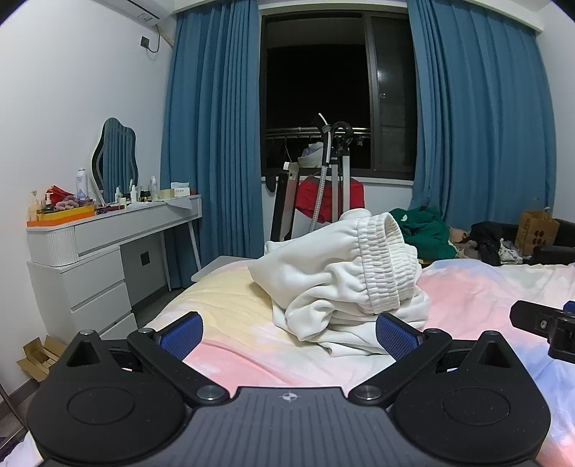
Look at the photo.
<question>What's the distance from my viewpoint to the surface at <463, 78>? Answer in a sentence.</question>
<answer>I'd say 1.34m.</answer>
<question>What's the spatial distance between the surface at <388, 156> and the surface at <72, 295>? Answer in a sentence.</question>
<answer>The distance is about 2.15m.</answer>
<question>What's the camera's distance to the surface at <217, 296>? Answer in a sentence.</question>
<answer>It's roughly 0.57m from the lens.</answer>
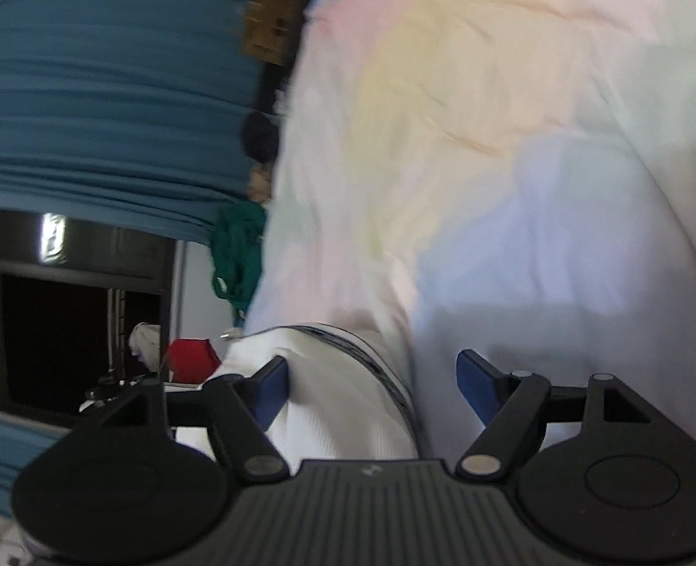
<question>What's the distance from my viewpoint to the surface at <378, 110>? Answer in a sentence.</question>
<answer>I'd say 0.34m.</answer>
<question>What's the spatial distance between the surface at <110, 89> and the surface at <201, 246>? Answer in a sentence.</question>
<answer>The distance is about 0.91m.</answer>
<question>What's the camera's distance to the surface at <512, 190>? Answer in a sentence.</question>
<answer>It's roughly 0.19m from the lens.</answer>
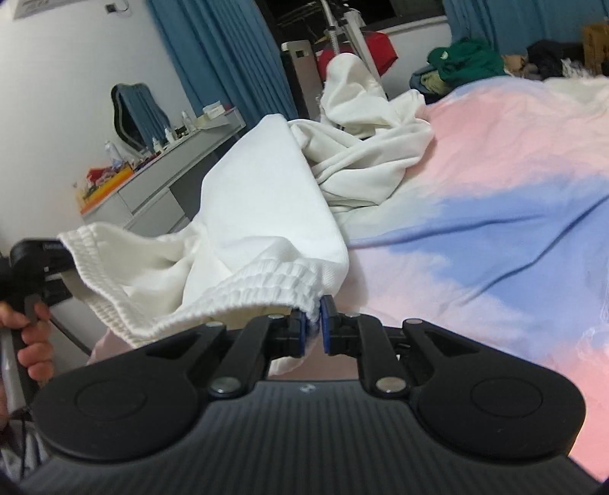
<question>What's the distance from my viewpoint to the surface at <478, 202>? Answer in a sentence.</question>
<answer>I'd say 0.27m.</answer>
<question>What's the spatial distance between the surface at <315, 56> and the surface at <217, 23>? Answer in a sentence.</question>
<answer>The distance is about 0.99m.</answer>
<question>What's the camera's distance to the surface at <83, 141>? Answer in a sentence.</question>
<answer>It's roughly 1.21m from the lens.</answer>
